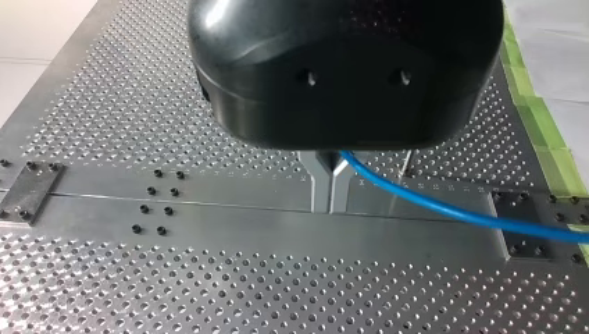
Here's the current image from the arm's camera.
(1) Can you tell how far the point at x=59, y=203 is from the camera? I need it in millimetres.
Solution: 538
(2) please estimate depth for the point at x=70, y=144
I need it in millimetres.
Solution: 607
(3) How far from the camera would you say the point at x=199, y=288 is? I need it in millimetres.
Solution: 467
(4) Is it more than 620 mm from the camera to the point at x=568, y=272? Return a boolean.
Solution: false
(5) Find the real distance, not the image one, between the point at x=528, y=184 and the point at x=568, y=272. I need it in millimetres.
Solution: 133
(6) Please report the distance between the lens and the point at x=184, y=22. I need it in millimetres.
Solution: 827
